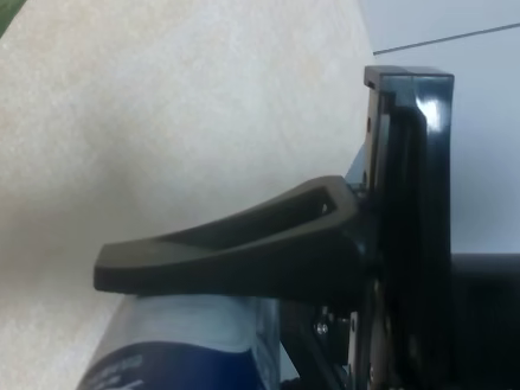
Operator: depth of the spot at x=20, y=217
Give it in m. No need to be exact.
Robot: around 0.34 meters
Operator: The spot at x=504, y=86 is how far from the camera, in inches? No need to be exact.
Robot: around 27 inches
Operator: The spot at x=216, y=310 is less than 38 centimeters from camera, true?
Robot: yep
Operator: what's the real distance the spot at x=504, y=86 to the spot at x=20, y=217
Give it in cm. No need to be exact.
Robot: around 50 centimeters
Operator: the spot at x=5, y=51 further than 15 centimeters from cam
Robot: yep
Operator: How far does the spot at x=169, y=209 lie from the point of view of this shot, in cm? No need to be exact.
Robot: around 44 centimeters
